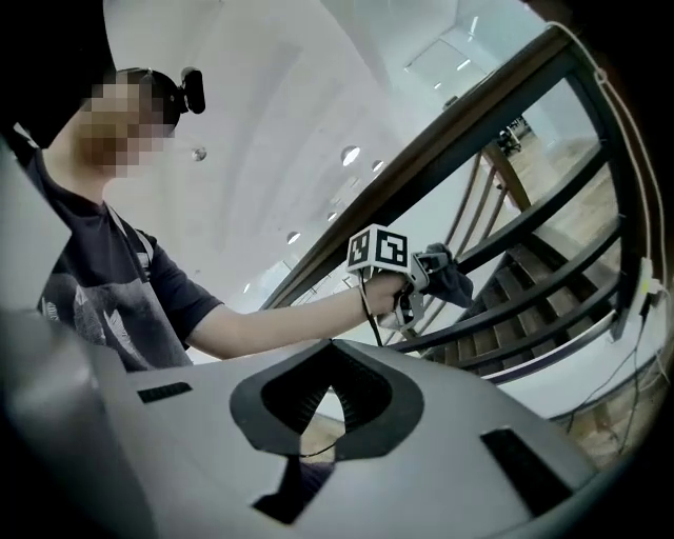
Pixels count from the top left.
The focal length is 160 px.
How far is pixel (388, 340) beyond pixel (382, 312) as seen from the camera? 91.3 in
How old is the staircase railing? Can't tell from the photo.
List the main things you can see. A person, a hand-held gripper, a dark cloth, a staircase, a railing, cables and ceiling lights.
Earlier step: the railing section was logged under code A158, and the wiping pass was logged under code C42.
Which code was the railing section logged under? The railing section was logged under code A158.
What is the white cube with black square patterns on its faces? It is a cube of fiducial markers mounted on a hand-held gripper.
Find which of pixel (450, 192) and pixel (326, 314) lies farther from the camera. Pixel (450, 192)
Could you estimate how far the cloth at (455, 285) is from the camera? 10.5 in
Depth reading at pixel (461, 247)? 55.2 in
